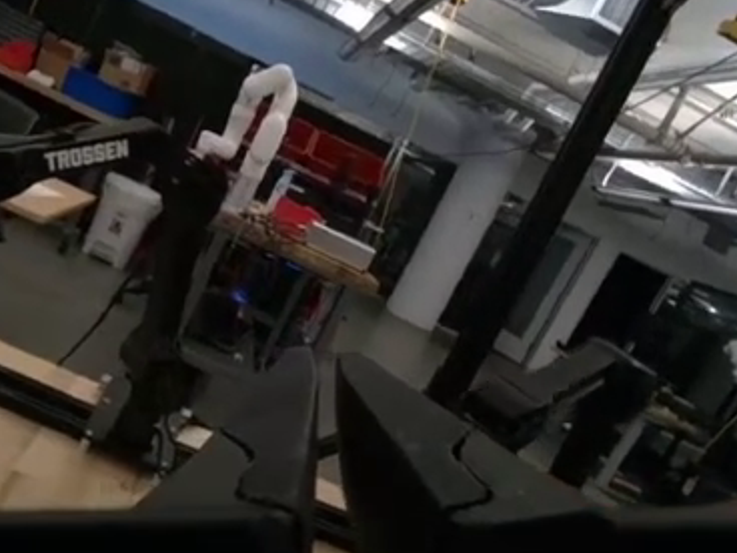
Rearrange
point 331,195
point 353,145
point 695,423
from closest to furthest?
point 331,195, point 353,145, point 695,423

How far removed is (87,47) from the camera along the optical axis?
4.44 metres

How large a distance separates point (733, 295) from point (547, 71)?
2.39m

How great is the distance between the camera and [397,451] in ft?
0.24

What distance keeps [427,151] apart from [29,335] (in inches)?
143.92

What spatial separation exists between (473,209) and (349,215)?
1.84 meters

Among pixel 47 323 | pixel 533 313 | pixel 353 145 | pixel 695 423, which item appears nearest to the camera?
pixel 47 323

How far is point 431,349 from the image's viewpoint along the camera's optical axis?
5588mm

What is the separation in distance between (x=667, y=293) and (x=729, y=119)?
1529mm

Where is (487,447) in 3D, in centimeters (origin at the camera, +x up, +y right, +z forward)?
(-1.9, 1.3, 7.5)

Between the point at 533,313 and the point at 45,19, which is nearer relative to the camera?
the point at 45,19

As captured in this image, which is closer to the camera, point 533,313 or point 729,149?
point 729,149

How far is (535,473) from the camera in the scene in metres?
0.07

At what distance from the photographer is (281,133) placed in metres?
2.45

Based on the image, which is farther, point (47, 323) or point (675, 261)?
point (675, 261)

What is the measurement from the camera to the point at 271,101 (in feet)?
8.28

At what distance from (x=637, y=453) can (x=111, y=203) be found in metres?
4.16

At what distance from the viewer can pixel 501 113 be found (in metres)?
5.59

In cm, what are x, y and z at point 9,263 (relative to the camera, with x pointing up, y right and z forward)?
(7.6, -208.7, 350.5)

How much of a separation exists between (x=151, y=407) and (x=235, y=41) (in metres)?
4.55

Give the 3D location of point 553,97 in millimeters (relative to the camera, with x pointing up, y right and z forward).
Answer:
(1355, 1372, 5155)

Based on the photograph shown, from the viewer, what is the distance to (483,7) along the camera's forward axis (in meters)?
4.49

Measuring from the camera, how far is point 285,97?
8.005 feet
